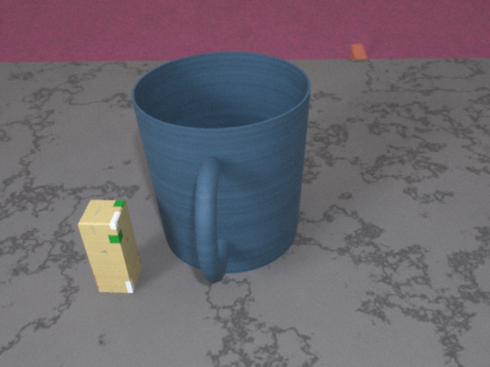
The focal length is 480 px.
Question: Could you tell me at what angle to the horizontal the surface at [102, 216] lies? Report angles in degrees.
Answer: ~0°

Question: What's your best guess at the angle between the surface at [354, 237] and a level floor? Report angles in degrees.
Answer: ~0°

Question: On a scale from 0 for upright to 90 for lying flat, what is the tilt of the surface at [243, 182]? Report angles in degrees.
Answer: ~2°

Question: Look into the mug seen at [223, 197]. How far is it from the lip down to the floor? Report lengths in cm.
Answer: ~9.6 centimeters

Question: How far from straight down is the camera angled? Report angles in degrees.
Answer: ~54°

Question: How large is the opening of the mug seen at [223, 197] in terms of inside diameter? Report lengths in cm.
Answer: ~9.5 centimeters

